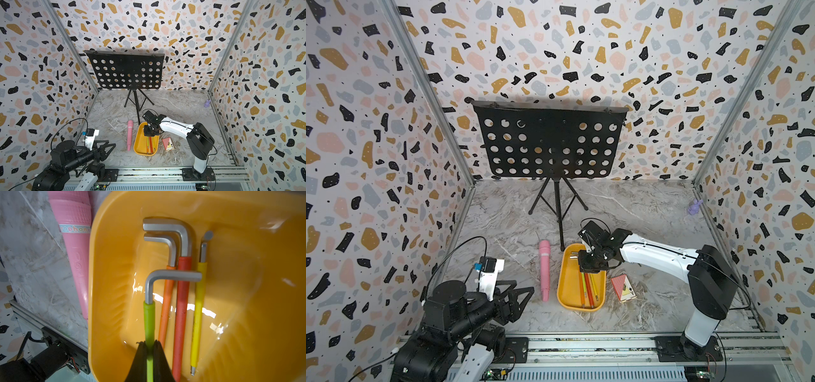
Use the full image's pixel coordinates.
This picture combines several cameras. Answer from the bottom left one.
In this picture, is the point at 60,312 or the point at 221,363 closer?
the point at 221,363

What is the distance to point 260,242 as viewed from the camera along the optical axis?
0.09 metres

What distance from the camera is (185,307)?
0.13m

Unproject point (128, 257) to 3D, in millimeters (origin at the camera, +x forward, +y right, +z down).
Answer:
(135, -30, -34)

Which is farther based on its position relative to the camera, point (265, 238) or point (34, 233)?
point (34, 233)

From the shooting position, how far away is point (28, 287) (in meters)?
0.30

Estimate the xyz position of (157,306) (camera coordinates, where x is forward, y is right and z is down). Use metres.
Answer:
(0.153, 0.007, 0.026)

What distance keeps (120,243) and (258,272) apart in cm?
13.5

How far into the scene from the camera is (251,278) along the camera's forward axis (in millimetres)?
105

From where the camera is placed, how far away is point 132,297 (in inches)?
6.54

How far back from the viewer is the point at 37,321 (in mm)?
351

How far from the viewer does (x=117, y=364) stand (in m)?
0.18

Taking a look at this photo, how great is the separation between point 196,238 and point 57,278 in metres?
0.28

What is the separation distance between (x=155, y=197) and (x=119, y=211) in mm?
30

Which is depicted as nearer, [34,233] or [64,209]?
[64,209]

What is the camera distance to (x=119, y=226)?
0.10 m

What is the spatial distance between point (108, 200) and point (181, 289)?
0.10 metres
